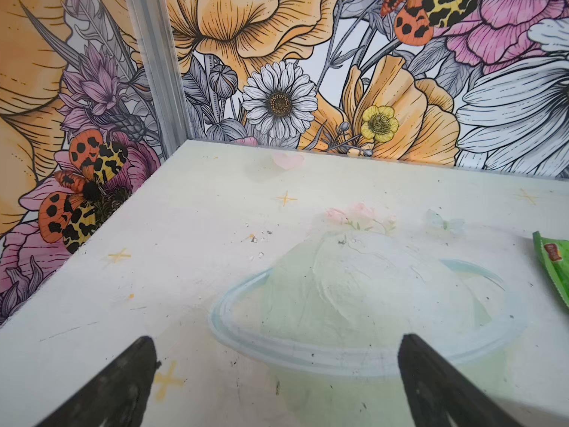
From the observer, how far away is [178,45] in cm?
39.6

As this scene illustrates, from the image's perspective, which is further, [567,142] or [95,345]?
[567,142]

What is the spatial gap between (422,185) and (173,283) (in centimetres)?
34.0

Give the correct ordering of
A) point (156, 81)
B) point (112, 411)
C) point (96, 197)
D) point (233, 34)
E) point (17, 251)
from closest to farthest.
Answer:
1. point (112, 411)
2. point (17, 251)
3. point (96, 197)
4. point (233, 34)
5. point (156, 81)

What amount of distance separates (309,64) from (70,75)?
0.304m

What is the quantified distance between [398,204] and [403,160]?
0.493ft

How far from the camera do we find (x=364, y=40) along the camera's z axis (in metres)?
0.350

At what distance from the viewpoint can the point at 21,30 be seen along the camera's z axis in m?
0.224

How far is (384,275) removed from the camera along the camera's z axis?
25.0 centimetres

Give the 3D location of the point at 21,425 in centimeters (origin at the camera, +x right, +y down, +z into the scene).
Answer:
(-16.7, 12.6, 15.9)

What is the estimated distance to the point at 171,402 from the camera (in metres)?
0.171

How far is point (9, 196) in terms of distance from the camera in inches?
9.16

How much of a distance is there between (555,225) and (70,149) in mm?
577

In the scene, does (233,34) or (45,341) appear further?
(233,34)

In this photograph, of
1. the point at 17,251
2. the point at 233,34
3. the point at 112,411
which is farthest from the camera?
the point at 233,34

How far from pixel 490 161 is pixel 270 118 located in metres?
0.373

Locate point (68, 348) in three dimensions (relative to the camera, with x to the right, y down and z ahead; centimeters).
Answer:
(-16.6, 9.7, 19.2)

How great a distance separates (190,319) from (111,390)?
14.9 centimetres

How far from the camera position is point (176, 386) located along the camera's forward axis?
0.177 metres

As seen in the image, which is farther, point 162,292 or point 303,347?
point 162,292

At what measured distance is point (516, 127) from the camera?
0.384 metres

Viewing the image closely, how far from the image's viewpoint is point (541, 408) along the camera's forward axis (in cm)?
17.7

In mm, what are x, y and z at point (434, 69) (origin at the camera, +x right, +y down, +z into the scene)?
(211, -191, 356)
